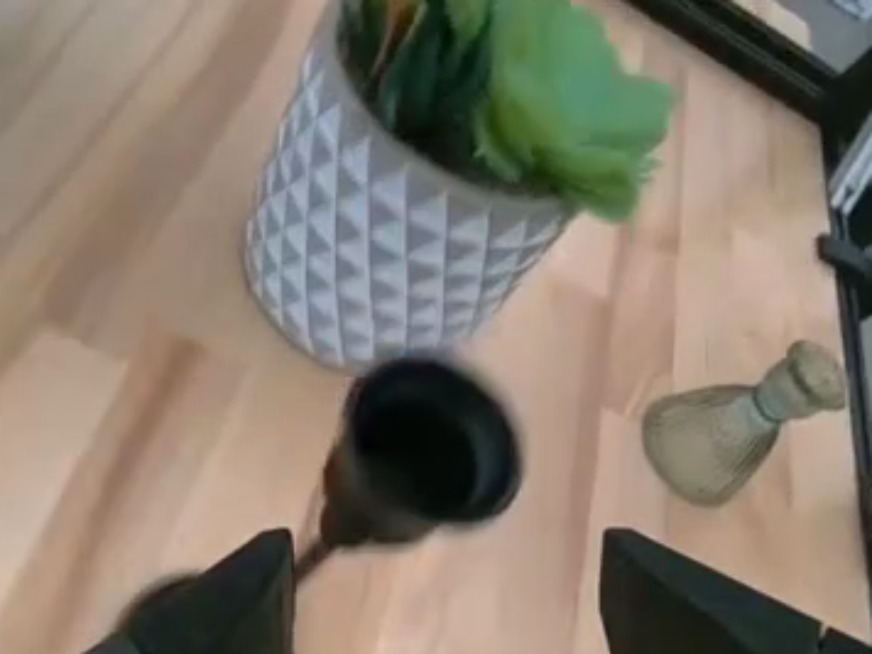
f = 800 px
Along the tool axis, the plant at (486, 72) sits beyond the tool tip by 19.7cm.
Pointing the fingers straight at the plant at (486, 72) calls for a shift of 2.5cm right and 7.9cm up.
